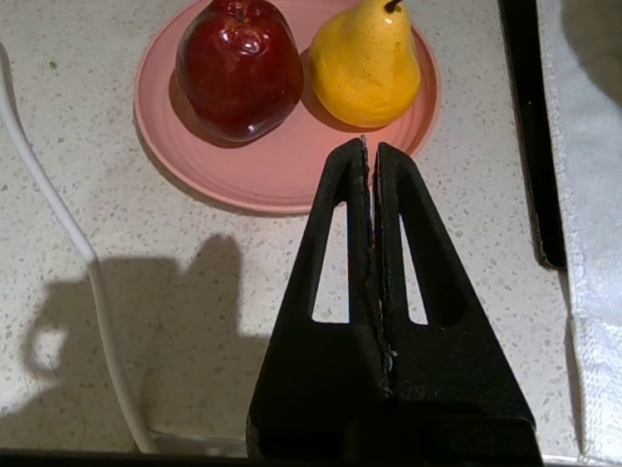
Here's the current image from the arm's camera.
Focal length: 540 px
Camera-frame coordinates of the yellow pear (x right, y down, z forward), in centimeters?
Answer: (3.0, -7.2, 30.6)
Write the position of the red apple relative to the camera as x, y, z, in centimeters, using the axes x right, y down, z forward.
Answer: (-3.9, -7.1, 29.1)
